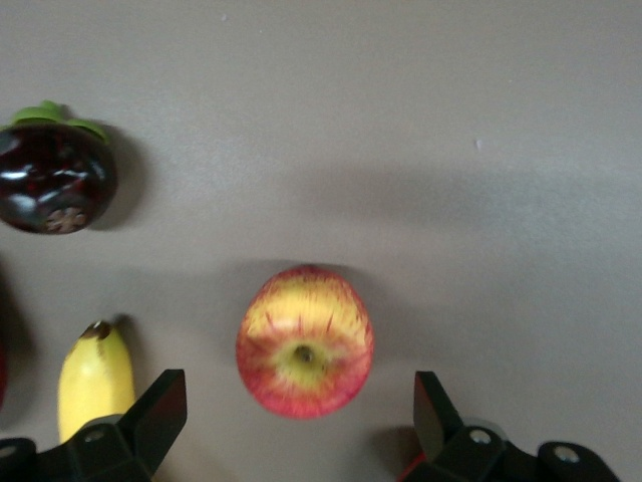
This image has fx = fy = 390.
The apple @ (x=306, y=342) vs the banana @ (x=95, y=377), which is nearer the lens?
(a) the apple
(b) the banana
(a) the apple
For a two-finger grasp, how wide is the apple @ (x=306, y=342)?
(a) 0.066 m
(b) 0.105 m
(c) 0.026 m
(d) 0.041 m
(a) 0.066 m
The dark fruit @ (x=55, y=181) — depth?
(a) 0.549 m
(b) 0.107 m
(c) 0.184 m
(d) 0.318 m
(c) 0.184 m
